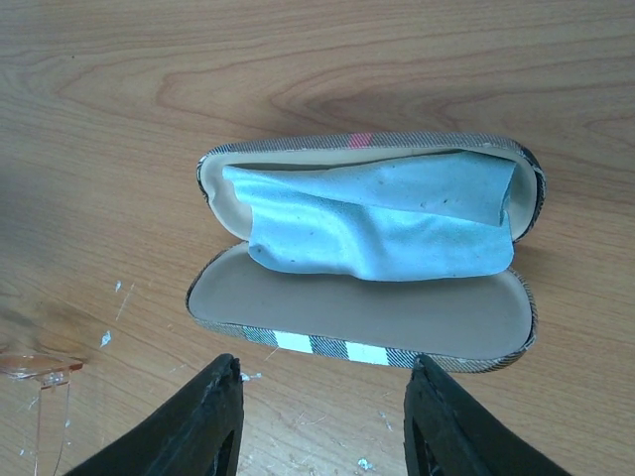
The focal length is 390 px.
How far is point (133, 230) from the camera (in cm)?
26.9
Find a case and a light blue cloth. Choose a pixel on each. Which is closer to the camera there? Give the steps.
Case: pixel (472, 324), depth ~ 15.2 cm
Light blue cloth: pixel (411, 218), depth ~ 18.4 cm
Compare the depths: 15.2 < 18.4
Answer: case
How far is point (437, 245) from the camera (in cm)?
18.0
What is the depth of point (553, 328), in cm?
17.4
